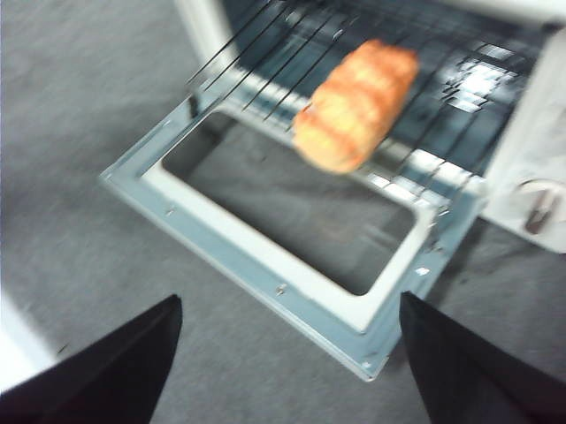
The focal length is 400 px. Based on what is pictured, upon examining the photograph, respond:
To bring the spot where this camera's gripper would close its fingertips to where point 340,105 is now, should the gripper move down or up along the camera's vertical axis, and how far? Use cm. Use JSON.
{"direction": "up", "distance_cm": 10.0}

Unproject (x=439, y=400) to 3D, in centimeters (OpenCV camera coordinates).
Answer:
(3.6, 4.6, 9.7)

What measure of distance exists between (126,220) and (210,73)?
0.584 feet

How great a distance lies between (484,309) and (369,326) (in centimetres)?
9.6

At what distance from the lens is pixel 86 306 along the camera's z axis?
34.4 centimetres

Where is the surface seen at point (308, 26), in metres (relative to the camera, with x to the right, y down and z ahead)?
(0.020, -0.204, 0.443)

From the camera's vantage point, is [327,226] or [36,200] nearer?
[327,226]

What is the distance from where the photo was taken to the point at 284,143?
15.89 inches

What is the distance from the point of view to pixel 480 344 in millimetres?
88

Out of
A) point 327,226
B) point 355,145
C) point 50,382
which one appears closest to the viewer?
point 50,382

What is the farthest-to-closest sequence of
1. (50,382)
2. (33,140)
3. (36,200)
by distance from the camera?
1. (33,140)
2. (36,200)
3. (50,382)

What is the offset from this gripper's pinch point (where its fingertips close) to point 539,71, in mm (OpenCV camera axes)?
(121, -98, 72)

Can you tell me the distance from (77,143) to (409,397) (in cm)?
41.0

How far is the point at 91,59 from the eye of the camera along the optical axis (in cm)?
51.1

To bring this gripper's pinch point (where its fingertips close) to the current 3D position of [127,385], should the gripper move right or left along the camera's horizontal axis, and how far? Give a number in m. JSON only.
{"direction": "left", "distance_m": 0.037}

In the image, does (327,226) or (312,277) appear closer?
(312,277)

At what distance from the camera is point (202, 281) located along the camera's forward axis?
34.4cm

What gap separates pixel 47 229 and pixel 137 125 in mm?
142

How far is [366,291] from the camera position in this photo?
0.323 metres

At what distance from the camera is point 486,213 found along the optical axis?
12.24 inches

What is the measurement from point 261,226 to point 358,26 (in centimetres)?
23.9

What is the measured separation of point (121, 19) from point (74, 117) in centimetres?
17.7

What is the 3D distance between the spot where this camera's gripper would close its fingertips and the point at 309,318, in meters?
0.169

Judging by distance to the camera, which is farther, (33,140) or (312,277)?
(33,140)

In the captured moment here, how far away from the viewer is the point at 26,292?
1.171 ft

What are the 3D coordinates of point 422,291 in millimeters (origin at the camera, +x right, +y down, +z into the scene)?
(95, 58, 287)

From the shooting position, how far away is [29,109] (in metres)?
0.477
